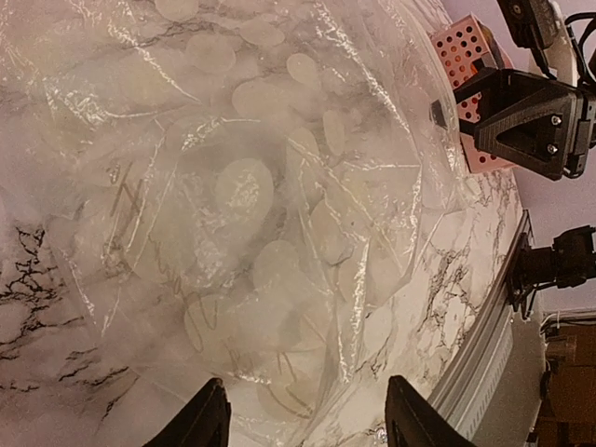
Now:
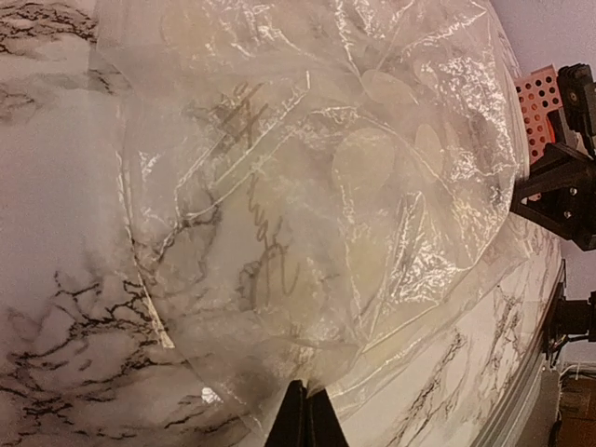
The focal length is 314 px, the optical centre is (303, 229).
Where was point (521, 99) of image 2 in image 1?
[443, 53]
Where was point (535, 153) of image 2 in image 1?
[464, 104]
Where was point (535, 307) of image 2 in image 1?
[490, 260]
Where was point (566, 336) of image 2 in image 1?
[533, 285]
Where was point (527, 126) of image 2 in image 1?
[452, 78]
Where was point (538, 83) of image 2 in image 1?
[459, 34]
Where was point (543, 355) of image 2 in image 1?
[509, 307]
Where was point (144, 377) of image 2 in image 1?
[39, 337]
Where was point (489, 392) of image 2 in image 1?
[435, 349]
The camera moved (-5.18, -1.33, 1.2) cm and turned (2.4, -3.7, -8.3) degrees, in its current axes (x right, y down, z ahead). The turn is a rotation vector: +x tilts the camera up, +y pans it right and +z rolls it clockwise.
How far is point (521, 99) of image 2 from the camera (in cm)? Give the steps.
Same point in image 1: (443, 53)
Lens distortion: too large to triangulate
Depth ≈ 32.1 cm
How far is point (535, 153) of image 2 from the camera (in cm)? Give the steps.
Same point in image 1: (464, 104)
Lens distortion: too large to triangulate
Depth ≈ 31.9 cm
